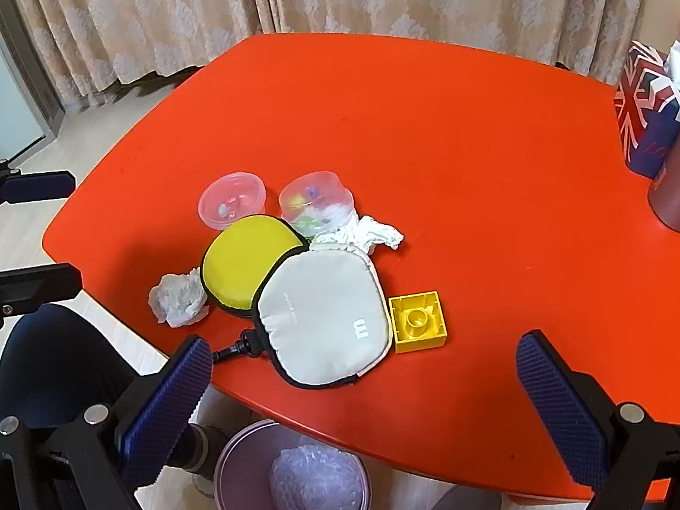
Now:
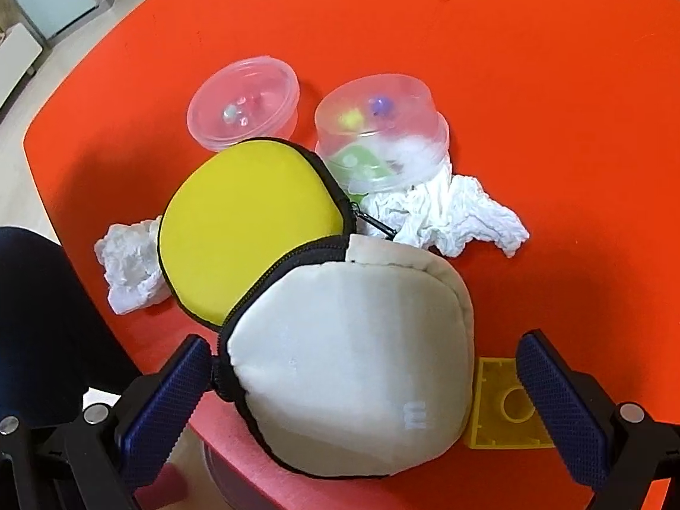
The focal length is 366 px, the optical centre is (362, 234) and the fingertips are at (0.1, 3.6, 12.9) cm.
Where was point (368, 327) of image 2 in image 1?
[327, 283]
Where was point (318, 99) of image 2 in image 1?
[276, 194]
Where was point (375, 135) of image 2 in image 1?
[312, 207]
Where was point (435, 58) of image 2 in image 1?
[342, 156]
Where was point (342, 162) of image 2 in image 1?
[297, 225]
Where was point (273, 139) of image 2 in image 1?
[259, 214]
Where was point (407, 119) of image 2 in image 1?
[328, 195]
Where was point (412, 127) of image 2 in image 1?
[331, 199]
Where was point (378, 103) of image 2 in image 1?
[311, 189]
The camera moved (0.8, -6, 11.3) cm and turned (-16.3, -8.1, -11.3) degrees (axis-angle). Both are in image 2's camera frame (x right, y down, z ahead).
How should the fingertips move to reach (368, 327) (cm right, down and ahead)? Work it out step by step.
Same point in image 1: (327, 283)
Lens distortion: small
With the camera's turn undone = (327, 283) rotated by (16.3, 8.1, 11.3) degrees = (380, 176)
Shift in y = 176 - 327 = -151 px
Pixels from centre = 176 - 234 = -58 px
Depth = (focal length * move down - pixels from centre * move ahead) / shift = (366 * (-6) - (-58) * 11.3) / (-151) = (-2196 - (-655.4)) / (-151) = -1540.6 / (-151) = 10.2 cm
Right of the camera = (x - centre x) * depth / focal length = (368 - 362) * 10.2 / 366 = 0.2 cm
Down from the camera = (y - centre y) * depth / focal length = (327 - 234) * 10.2 / 366 = 2.6 cm
Offset = (right, down, depth) - fingertips = (0.2, 2.6, 10.2) - (0.1, 3.6, 12.9) = (0.1, -1.0, -2.7) cm
If I closed now, would that point be between the fingertips? maybe
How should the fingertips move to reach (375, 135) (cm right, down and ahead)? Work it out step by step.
Same point in image 1: (312, 207)
Lens distortion: small
With the camera's turn undone = (312, 207) rotated by (16.3, 8.1, 11.3) degrees = (380, 93)
Shift in y = 93 - 135 = -42 px
Pixels from centre = 93 - 234 = -141 px
Depth = (focal length * move down - pixels from centre * move ahead) / shift = (366 * (-6) - (-141) * 11.3) / (-42) = (-2196 - (-1593.3)) / (-42) = -602.7 / (-42) = 14.4 cm
Right of the camera = (x - centre x) * depth / focal length = (375 - 362) * 14.4 / 366 = 0.5 cm
Down from the camera = (y - centre y) * depth / focal length = (135 - 234) * 14.4 / 366 = -3.9 cm
Offset = (right, down, depth) - fingertips = (0.5, -3.9, 14.4) - (0.1, 3.6, 12.9) = (0.4, -7.5, 1.5) cm
If I closed now, would that point be between the fingertips? no
